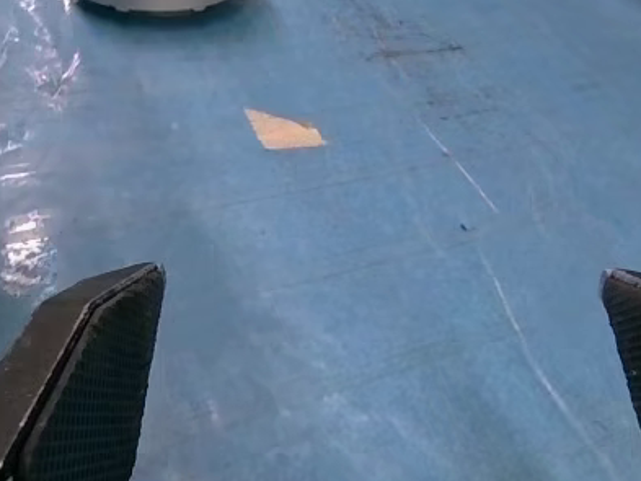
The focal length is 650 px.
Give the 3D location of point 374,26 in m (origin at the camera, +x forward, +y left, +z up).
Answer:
(0.330, -0.028, 0.110)

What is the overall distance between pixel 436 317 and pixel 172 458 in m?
0.085

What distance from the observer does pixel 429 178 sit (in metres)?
0.240

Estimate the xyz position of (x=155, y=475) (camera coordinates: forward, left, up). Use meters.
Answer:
(0.146, 0.037, -0.053)

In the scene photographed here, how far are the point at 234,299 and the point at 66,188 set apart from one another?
0.073 meters

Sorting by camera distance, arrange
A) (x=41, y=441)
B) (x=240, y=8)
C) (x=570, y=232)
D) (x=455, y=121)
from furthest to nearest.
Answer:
(x=240, y=8)
(x=455, y=121)
(x=570, y=232)
(x=41, y=441)

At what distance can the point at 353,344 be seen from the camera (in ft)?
0.589

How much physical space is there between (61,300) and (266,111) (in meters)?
0.186

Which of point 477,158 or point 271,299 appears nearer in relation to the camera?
point 271,299

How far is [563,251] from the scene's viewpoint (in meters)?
0.219

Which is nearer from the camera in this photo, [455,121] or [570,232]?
[570,232]

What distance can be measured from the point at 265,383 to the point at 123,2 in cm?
20.4

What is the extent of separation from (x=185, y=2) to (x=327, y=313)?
178mm

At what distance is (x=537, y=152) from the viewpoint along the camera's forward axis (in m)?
0.262

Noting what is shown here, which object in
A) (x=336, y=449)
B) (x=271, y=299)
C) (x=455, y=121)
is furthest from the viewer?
(x=455, y=121)

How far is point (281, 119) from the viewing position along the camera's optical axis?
0.841ft

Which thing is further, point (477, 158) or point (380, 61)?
point (380, 61)

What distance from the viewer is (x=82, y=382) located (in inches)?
2.84

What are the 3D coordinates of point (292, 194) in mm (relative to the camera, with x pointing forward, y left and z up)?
(223, 10, 16)

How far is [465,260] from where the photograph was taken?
210mm

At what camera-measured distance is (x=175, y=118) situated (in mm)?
248

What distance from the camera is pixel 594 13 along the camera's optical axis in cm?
38.0

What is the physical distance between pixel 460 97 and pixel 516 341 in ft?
0.450
